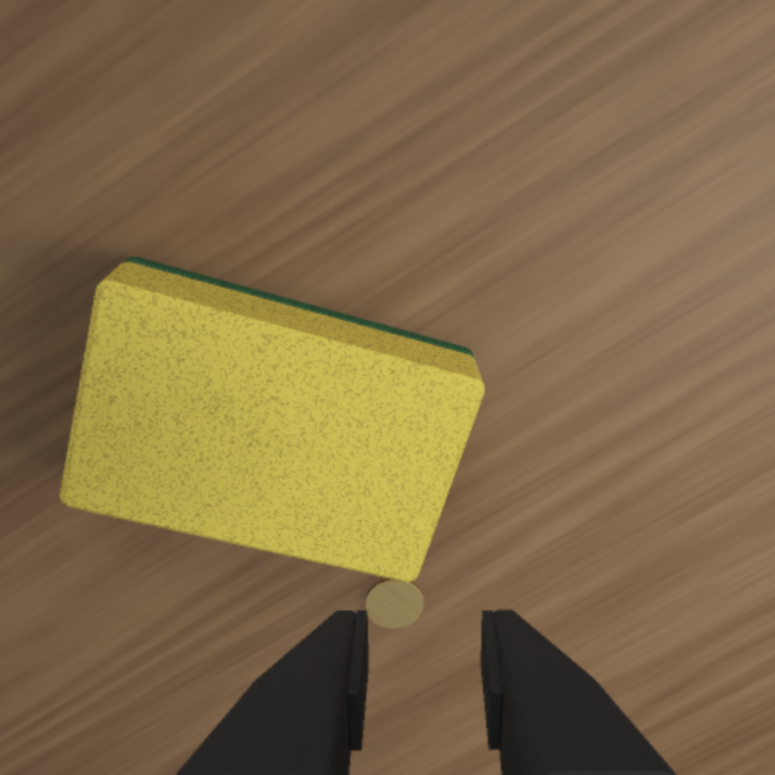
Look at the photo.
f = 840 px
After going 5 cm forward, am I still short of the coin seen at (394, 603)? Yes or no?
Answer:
Yes.
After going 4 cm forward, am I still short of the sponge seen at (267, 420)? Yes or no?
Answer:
Yes.
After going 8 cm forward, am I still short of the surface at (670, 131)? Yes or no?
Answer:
Yes.
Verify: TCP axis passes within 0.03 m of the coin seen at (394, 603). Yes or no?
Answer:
No.
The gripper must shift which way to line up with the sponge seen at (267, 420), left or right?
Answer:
Left.
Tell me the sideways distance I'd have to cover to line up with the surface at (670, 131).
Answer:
Right: 71 mm.
